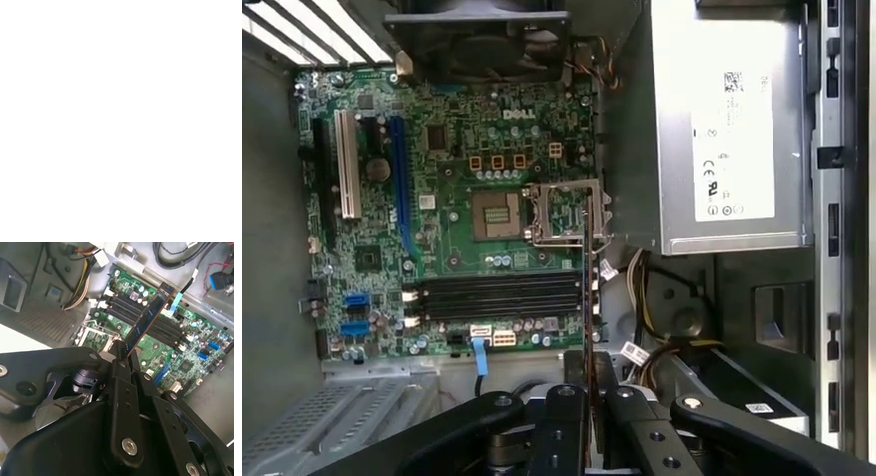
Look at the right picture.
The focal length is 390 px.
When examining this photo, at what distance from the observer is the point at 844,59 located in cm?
18.8

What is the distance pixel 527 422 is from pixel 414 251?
0.253 m

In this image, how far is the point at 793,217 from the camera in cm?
20.3

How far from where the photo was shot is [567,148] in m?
0.333

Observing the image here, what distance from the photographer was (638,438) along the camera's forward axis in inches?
3.54

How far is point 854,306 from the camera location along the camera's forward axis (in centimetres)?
19.5

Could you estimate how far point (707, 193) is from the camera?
19.9 cm

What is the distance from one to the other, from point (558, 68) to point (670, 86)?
0.310ft

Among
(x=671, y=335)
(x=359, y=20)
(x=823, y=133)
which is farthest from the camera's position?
(x=671, y=335)

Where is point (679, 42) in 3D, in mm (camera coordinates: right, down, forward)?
(60, -100, 193)

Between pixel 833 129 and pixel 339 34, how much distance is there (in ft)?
1.006

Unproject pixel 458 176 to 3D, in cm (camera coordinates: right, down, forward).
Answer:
(-8.6, -5.5, 33.0)

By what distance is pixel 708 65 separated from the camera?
195 mm

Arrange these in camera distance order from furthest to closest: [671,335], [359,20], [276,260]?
[671,335]
[276,260]
[359,20]

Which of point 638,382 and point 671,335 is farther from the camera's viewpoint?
point 671,335

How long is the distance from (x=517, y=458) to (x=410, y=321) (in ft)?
0.784

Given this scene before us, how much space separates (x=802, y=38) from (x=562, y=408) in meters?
0.213

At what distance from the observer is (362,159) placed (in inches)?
12.69

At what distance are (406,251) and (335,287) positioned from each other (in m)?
0.068

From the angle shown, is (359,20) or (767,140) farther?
(359,20)

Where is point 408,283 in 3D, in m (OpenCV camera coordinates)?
(-0.123, 0.033, 0.317)

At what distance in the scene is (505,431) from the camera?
0.103m
